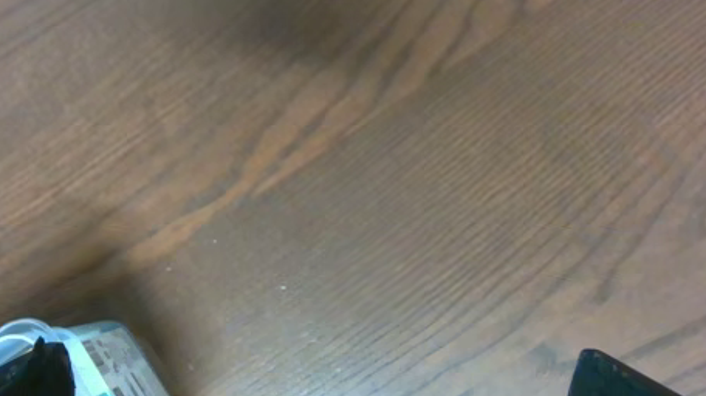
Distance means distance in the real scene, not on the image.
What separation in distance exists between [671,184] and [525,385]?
0.515ft

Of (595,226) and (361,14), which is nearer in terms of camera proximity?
(595,226)

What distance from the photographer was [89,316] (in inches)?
13.20

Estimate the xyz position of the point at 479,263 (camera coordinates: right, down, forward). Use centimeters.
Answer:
(8.0, 4.2, 32.8)

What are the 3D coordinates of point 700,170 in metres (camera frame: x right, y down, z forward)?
(0.218, -0.017, 0.329)

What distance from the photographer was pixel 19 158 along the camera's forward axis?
34.9 centimetres

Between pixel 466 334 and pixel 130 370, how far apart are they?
0.211 m

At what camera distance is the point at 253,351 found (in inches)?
12.94

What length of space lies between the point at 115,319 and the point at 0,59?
21.4cm

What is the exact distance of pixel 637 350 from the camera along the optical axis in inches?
12.58

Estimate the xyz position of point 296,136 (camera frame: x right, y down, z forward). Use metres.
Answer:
(-0.039, -0.042, 0.342)

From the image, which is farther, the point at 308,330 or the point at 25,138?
the point at 25,138

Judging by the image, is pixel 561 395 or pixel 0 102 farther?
pixel 0 102

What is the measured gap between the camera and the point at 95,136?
0.348 m

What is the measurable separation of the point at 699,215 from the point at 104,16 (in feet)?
1.394

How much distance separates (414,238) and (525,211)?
0.073 meters

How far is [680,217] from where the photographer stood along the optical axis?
0.326 metres

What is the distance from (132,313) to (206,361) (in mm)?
62

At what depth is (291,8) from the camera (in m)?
0.351

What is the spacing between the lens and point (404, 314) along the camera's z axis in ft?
1.073

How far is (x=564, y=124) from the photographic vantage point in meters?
0.335
